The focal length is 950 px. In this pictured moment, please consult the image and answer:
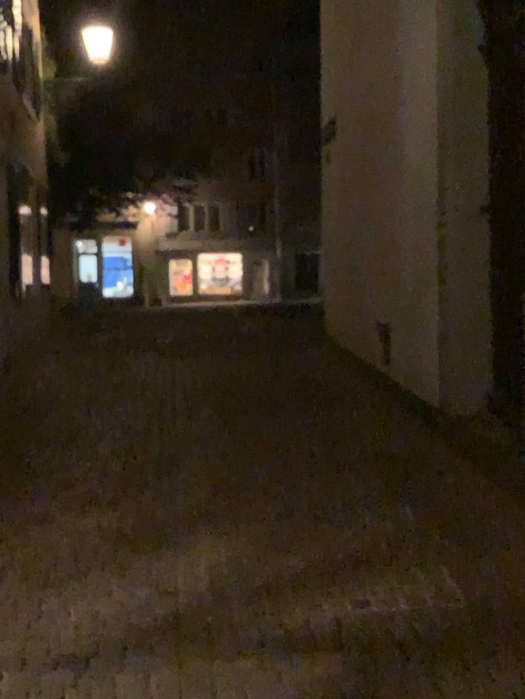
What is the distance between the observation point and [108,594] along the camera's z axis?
3647 mm

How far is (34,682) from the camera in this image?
116 inches

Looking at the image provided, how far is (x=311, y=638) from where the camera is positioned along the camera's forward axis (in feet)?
10.8

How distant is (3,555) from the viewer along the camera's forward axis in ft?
13.1

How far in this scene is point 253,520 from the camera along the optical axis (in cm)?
452

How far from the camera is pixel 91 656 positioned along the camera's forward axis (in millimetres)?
3142

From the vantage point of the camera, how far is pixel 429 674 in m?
3.00

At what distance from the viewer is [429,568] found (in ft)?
12.7
